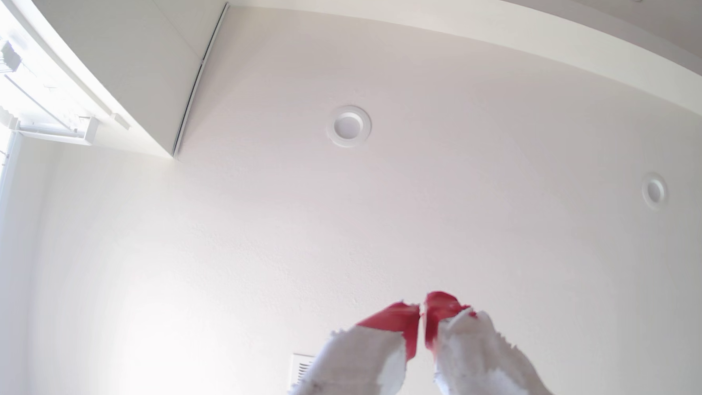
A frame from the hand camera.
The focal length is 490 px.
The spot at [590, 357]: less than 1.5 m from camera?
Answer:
yes
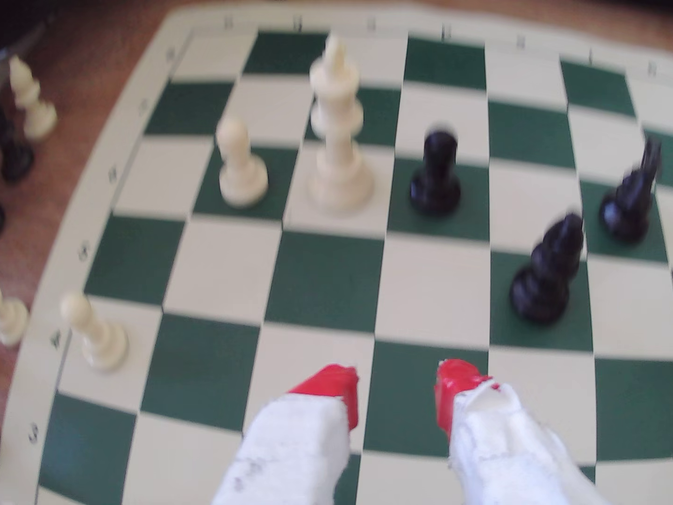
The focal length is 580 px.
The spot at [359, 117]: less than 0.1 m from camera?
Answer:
no
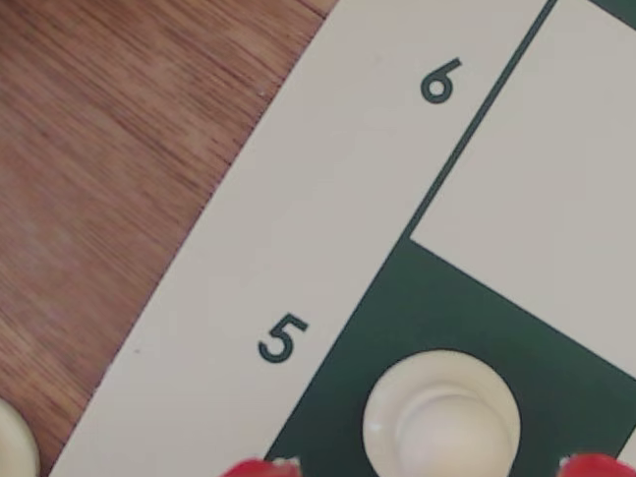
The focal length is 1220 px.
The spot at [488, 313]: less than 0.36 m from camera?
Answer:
yes
